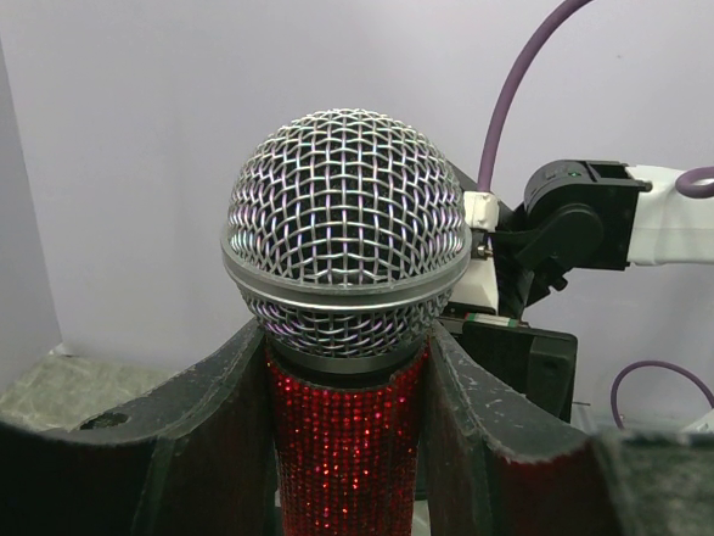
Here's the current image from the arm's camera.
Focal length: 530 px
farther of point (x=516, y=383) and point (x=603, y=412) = point (x=603, y=412)
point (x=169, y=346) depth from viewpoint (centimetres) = 79.6
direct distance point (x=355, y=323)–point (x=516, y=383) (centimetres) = 21.7
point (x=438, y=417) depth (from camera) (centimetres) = 9.8
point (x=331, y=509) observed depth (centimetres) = 12.4
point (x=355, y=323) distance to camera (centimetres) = 9.6
